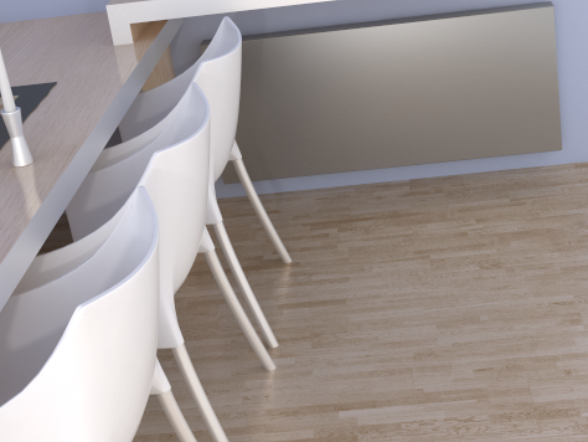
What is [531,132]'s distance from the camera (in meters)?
3.65

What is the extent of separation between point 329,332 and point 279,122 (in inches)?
37.6

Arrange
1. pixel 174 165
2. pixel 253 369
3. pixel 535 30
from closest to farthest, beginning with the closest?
pixel 174 165, pixel 253 369, pixel 535 30

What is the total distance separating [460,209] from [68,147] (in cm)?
152

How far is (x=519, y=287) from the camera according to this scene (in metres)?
3.06

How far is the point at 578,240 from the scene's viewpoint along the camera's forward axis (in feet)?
10.7

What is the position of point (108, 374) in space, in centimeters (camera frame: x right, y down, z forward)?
(-28, 23, 171)

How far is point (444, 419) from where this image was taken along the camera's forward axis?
8.44ft

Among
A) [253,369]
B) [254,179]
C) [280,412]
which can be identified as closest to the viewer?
[280,412]

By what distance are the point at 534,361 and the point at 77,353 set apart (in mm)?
1419

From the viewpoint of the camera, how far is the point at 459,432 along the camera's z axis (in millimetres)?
2519

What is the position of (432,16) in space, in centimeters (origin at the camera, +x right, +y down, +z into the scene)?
(45, -66, 353)

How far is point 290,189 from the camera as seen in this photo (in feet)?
12.8

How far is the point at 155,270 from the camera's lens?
71.6 inches

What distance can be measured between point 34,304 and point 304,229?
157 cm

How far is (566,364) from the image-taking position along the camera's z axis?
270cm

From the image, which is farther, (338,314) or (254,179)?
(254,179)

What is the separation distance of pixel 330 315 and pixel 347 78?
3.00 feet

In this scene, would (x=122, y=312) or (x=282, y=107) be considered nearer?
(x=122, y=312)

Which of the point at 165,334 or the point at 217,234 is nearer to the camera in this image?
the point at 165,334

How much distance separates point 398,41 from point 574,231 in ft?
2.73

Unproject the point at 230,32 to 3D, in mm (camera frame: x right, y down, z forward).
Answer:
(-177, -521, 3026)

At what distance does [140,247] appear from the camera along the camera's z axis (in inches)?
79.2
